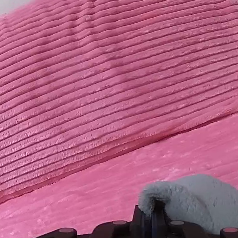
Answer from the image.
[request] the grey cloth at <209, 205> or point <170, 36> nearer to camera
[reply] The grey cloth at <209, 205> is closest.
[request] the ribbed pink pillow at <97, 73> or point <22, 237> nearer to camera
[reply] Point <22, 237> is closest.
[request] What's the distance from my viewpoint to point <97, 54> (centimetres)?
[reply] 51.2 centimetres.
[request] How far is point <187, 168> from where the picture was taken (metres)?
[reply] Maybe 0.360 metres.
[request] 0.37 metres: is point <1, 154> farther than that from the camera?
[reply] yes
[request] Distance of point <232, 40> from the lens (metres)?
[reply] Point <232, 40> sits about 0.516 metres away.
